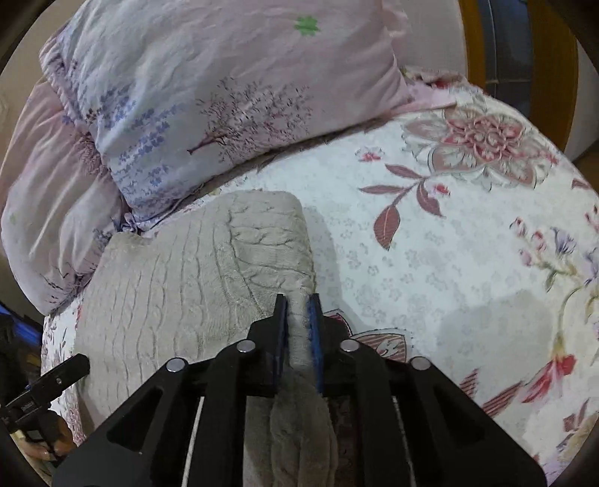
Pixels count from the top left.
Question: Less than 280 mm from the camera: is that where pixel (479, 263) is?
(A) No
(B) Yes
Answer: B

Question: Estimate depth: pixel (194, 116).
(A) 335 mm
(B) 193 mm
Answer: B

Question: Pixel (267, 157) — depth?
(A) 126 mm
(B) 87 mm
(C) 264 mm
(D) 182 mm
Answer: C

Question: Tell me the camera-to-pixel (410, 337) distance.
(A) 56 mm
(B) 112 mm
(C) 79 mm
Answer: B

